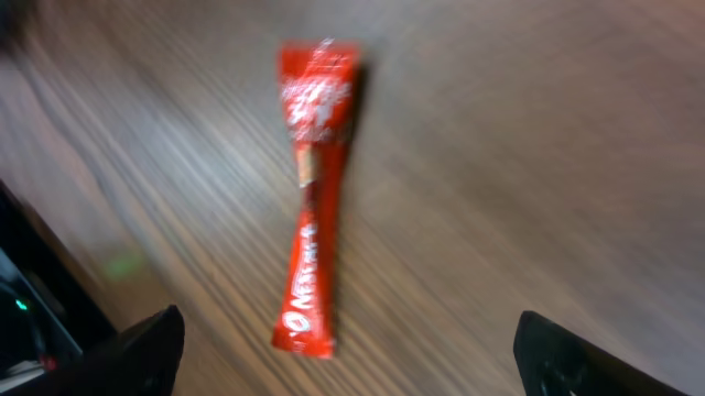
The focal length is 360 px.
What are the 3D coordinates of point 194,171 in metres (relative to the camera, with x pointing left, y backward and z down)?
(0.091, -0.209, -0.015)

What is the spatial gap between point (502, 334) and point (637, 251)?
0.062 meters

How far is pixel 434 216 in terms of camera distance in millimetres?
157

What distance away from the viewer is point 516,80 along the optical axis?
0.133 m

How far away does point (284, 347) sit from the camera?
0.622 feet

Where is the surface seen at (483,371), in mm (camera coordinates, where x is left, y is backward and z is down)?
(-62, -164, 81)

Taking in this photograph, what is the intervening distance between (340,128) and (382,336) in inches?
4.19

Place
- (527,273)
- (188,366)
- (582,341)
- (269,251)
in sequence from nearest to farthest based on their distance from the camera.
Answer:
1. (582,341)
2. (527,273)
3. (269,251)
4. (188,366)

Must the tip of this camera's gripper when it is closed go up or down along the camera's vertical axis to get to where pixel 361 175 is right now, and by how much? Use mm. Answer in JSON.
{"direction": "up", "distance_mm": 45}

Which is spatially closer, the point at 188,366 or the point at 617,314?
the point at 617,314

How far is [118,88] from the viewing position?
8.69 inches

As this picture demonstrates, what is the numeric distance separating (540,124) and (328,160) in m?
0.085

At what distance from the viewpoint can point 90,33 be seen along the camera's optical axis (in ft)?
0.721

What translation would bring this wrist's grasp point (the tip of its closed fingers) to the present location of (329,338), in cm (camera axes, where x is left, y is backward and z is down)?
(1.0, -9.2, 3.9)

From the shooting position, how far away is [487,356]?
0.162 meters

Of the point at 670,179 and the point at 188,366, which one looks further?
the point at 188,366

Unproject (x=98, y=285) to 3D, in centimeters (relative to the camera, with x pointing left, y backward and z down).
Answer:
(19.9, -28.1, 7.0)

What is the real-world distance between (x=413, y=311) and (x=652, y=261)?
0.096 m

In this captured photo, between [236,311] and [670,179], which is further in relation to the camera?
[236,311]

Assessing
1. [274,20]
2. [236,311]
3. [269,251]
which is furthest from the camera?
[236,311]

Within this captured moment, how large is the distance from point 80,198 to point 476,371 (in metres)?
0.288

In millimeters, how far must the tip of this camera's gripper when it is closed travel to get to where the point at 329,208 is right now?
81

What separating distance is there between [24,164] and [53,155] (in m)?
0.044

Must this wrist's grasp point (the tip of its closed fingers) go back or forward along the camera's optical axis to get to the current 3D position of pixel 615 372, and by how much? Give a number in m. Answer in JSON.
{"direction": "back", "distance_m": 0.032}

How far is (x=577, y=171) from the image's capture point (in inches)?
5.17

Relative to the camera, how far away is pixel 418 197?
158 millimetres

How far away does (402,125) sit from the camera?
154 millimetres
